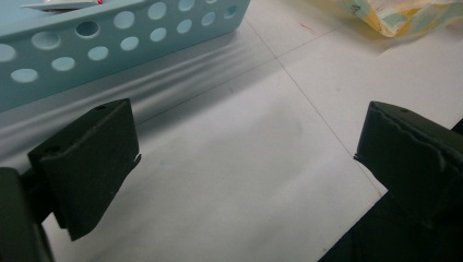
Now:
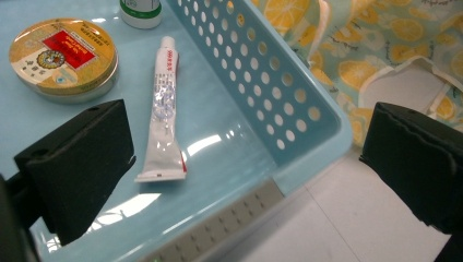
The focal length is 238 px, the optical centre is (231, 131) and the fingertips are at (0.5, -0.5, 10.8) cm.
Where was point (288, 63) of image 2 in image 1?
out of view
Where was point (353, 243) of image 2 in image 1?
[331, 120]
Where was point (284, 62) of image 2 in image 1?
out of view
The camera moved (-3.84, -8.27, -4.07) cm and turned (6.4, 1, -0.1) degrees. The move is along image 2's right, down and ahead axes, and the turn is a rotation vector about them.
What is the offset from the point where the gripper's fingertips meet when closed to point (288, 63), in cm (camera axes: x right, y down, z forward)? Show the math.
In image 1: out of view, so can't triangulate
Depth: about 15.6 cm
Right of the camera = (x - centre x) * depth / focal length = (288 - 231) * 15.6 / 238 = 3.7 cm
Down from the camera = (y - centre y) * depth / focal length = (63 - 131) * 15.6 / 238 = -4.5 cm
Offset = (right, down, depth) - fingertips = (3.7, -4.5, 15.6) - (0.5, -0.5, 10.8) = (3.2, -4.0, 4.8) cm
Between the fingers? no
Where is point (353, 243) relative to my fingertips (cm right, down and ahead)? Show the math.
In image 1: (331, 120)
Lens distortion: small
Without the rotation = (331, 120) rotated by (-6.4, -1, 0.1) degrees = (326, 147)
Shift in y = 147 - 243 = -96 px
Pixels from centre = 147 - 131 = 16 px
Depth = (focal length * move down - pixels from centre * move ahead) / shift = (238 * (-8.27) - 16 * (-4.07)) / (-96) = (-1968.26 - (-65.12)) / (-96) = -1903.14 / (-96) = 19.8 cm
Right of the camera: about 10.3 cm
Down from the camera: about 9.5 cm
Offset = (right, down, depth) - fingertips = (10.3, 9.5, 19.8) - (0.5, -0.5, 10.8) = (9.8, 10.0, 9.0) cm
Between the fingers? no
